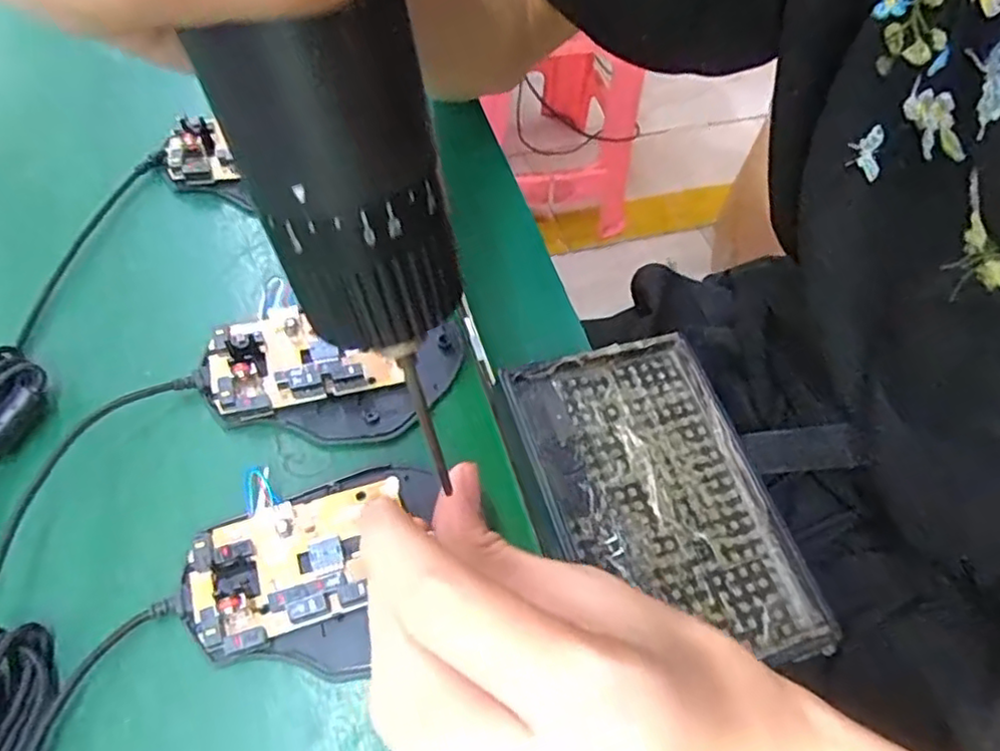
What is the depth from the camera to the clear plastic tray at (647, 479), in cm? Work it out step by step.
Opposite edges: (605, 347), (771, 665)
Real size across the line of sight ≈ 14.6 cm
Size in the image = sqrt((771 - 605)^2 + (665 - 347)^2) = 359 px
Focal length ≈ 650 px
Distance from the camera = focal length * real size / size in the image = 650 * 14.6 / 359 = 26.4 cm
